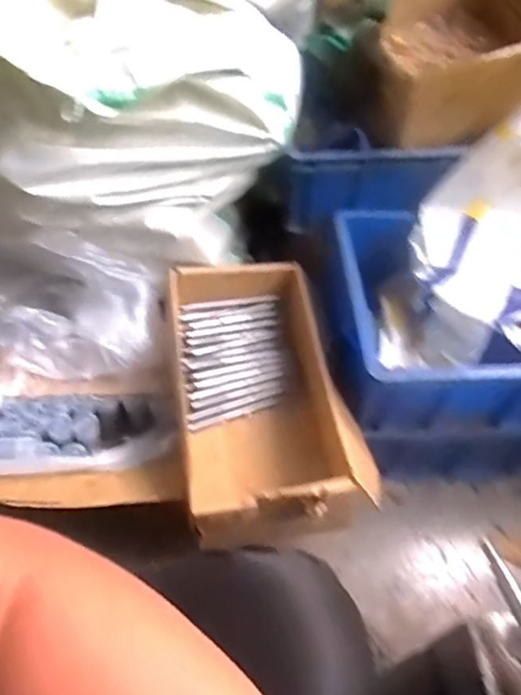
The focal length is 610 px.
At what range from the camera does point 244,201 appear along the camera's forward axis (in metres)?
0.957

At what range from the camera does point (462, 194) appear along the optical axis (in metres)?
0.855

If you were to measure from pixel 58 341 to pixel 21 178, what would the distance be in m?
0.241

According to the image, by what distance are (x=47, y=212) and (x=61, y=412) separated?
27.9cm

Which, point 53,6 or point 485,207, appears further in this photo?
point 485,207

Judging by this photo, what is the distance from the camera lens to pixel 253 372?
0.898 m

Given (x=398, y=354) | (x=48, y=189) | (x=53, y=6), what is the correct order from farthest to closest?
(x=398, y=354), (x=48, y=189), (x=53, y=6)

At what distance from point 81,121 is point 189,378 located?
367 mm

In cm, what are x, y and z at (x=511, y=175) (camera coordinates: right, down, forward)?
(33.8, -23.4, 83.9)

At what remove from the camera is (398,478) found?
3.080 feet

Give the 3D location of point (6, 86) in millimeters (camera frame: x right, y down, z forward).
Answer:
(-284, -291, 644)

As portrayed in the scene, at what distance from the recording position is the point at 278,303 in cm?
94.4

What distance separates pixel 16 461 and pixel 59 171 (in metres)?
0.366

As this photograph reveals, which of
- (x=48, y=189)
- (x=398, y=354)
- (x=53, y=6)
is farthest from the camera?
(x=398, y=354)

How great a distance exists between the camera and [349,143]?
80.9 centimetres

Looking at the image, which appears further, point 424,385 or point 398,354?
point 398,354

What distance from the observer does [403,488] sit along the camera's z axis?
0.941m

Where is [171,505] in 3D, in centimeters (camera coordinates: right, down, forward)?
(-10.6, 18.5, 73.0)

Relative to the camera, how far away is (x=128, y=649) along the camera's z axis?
295 millimetres

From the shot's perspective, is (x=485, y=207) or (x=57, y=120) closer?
(x=57, y=120)

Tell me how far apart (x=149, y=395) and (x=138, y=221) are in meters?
0.248

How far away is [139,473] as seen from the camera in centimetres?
77.9

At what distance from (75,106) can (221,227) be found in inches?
12.22
